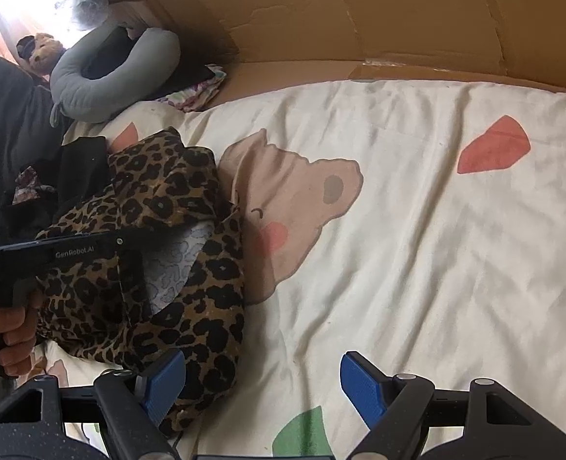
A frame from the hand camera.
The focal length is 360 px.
Which is closer to the camera if you compare the spot at pixel [317, 392] and the spot at pixel [264, 247]? Use a full sentence.
=> In the depth comparison of the spot at pixel [317, 392] and the spot at pixel [264, 247], the closer one is the spot at pixel [317, 392].
Which is closer to the camera if you compare the spot at pixel [550, 315] and the spot at pixel [33, 108]? Use a full sentence.
=> In the depth comparison of the spot at pixel [550, 315] and the spot at pixel [33, 108], the closer one is the spot at pixel [550, 315].
Which is closer to the camera if you compare the spot at pixel [383, 22] and the spot at pixel [196, 380]? Use a full sentence.
=> In the depth comparison of the spot at pixel [383, 22] and the spot at pixel [196, 380], the closer one is the spot at pixel [196, 380].
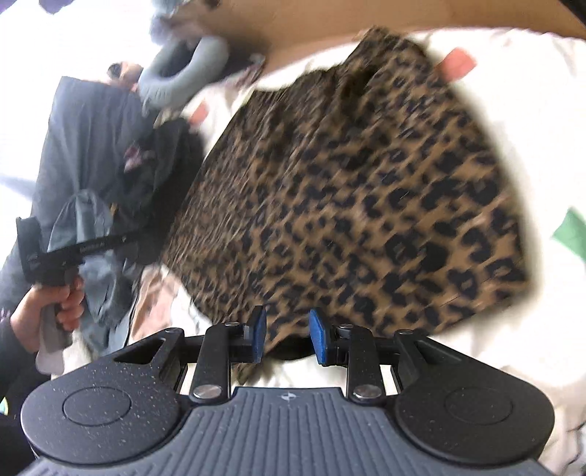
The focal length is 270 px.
Which is closer to the camera if you compare the spot at pixel [425, 160] and the spot at pixel [65, 312]? Use a full sentence.
=> In the depth comparison of the spot at pixel [425, 160] and the spot at pixel [65, 312], the closer one is the spot at pixel [425, 160].
Which is closer to the camera if you compare the spot at pixel [486, 435] and the spot at pixel [442, 175]? Use a full sentence.
=> In the depth comparison of the spot at pixel [486, 435] and the spot at pixel [442, 175], the closer one is the spot at pixel [486, 435].
Which is closer to the camera if you compare the spot at pixel [400, 267] and the spot at pixel [405, 55]? Use a full sentence.
=> In the depth comparison of the spot at pixel [400, 267] and the spot at pixel [405, 55], the closer one is the spot at pixel [400, 267].
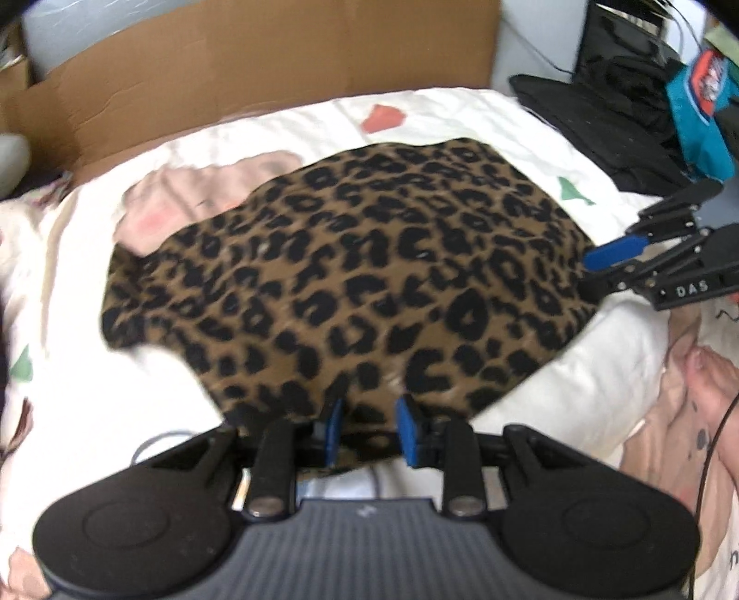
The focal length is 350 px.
Which is closer to the camera if you compare the spot at pixel [382, 390] and the spot at pixel [396, 253]? Use a full sentence.
=> In the depth comparison of the spot at pixel [382, 390] and the spot at pixel [396, 253], the closer one is the spot at pixel [382, 390].
Which is closer to the camera if you compare the spot at pixel [496, 183] and the spot at pixel [279, 324]? Use a full sentence.
=> In the depth comparison of the spot at pixel [496, 183] and the spot at pixel [279, 324], the closer one is the spot at pixel [279, 324].
Which is closer to the camera if you compare the spot at pixel [530, 315] and the spot at pixel [287, 443]? Use a full sentence.
=> In the depth comparison of the spot at pixel [530, 315] and the spot at pixel [287, 443], the closer one is the spot at pixel [287, 443].
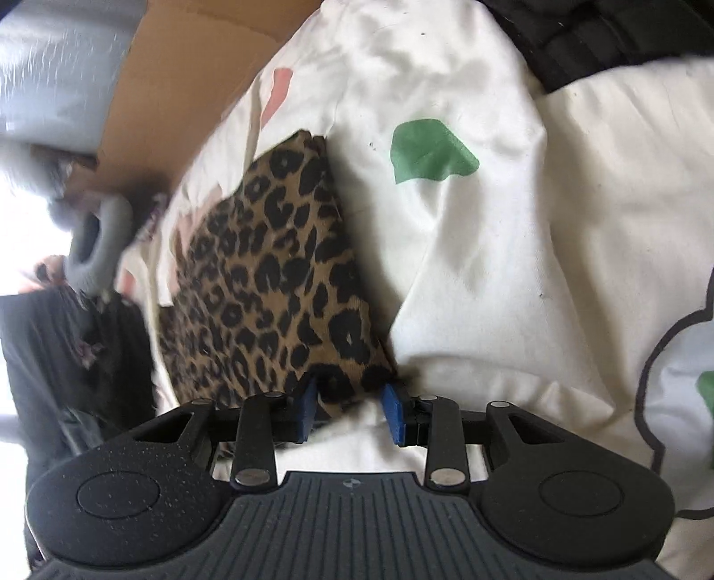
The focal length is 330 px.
Which is closer to the camera if you compare the spot at pixel [343, 254] and the spot at pixel [504, 84]? Use a full sentence.
=> In the depth comparison of the spot at pixel [343, 254] and the spot at pixel [504, 84], the closer one is the spot at pixel [504, 84].
Which is closer to the camera if you compare the spot at pixel [375, 91] and the spot at pixel [557, 215]? Use a full sentence.
=> In the depth comparison of the spot at pixel [375, 91] and the spot at pixel [557, 215], the closer one is the spot at pixel [557, 215].
Which is closer to the camera if you compare the spot at pixel [434, 127] and the spot at pixel [345, 31]? Use a full sentence.
=> In the depth comparison of the spot at pixel [434, 127] and the spot at pixel [345, 31], the closer one is the spot at pixel [434, 127].
